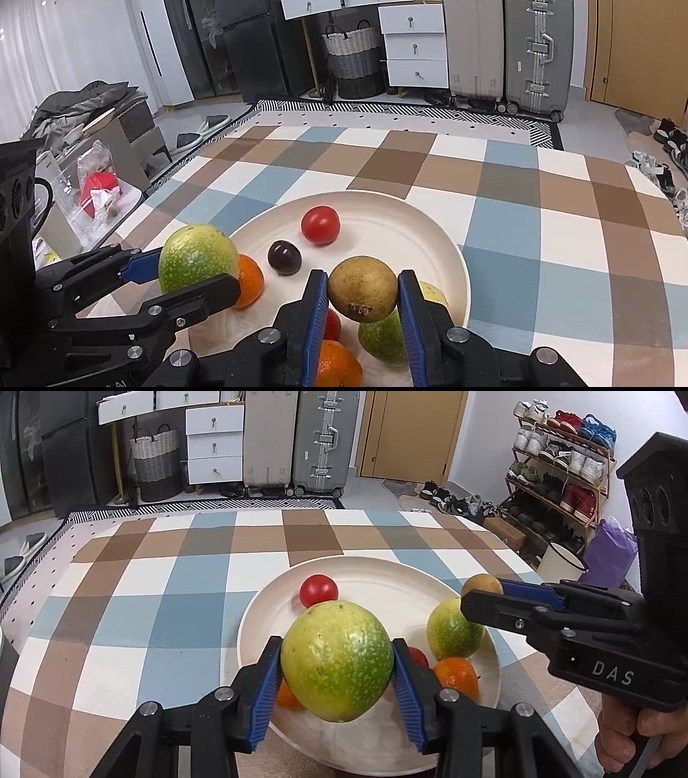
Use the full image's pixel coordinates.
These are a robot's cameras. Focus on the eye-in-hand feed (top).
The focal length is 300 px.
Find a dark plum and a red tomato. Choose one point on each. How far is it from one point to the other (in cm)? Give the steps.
Dark plum: pixel (285, 257), depth ≈ 24.3 cm
Red tomato: pixel (320, 223), depth ≈ 25.9 cm
Difference across the image ≈ 3.9 cm
Depth difference = 25.9 − 24.3 = 1.6 cm
Total distance = √(difference across the image² + depth difference²) = √(3.9² + 1.6²) = 4.2 cm
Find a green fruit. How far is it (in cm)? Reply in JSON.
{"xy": [383, 340], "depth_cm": 15.5}
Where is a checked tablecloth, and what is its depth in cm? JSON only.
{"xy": [566, 259], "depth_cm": 21.8}
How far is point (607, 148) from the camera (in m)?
1.167
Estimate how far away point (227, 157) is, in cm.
47.2
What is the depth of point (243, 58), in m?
2.044
